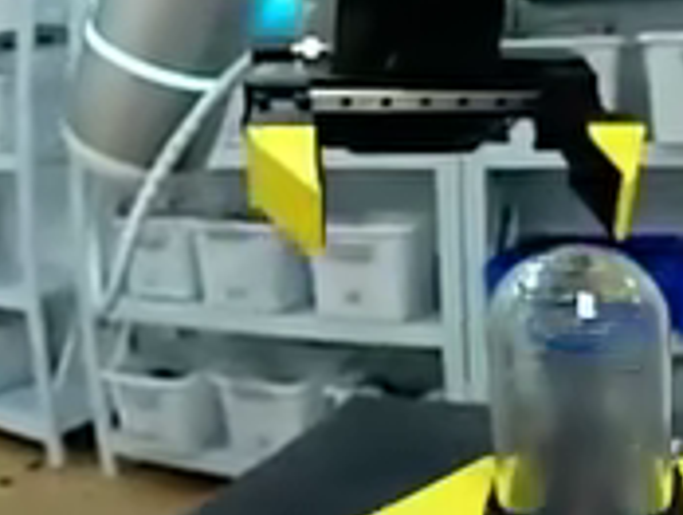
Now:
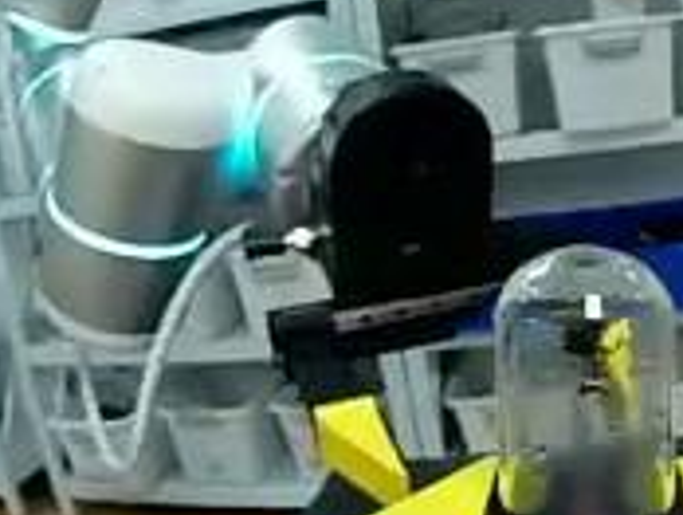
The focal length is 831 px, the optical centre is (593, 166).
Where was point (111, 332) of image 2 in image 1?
[124, 161]
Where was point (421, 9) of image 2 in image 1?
[528, 14]
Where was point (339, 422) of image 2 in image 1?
[271, 144]
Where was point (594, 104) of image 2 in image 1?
out of view
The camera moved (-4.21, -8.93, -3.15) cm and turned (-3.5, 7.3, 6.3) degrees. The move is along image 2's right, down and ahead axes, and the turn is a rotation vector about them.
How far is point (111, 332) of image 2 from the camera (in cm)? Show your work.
Match in image 1: (124, 161)
Lens distortion: too large to triangulate
Depth by eye ≈ 40.7 cm
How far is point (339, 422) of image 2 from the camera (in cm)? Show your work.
Match in image 1: (271, 144)
Lens distortion: too large to triangulate
Depth by eye ≈ 24.6 cm
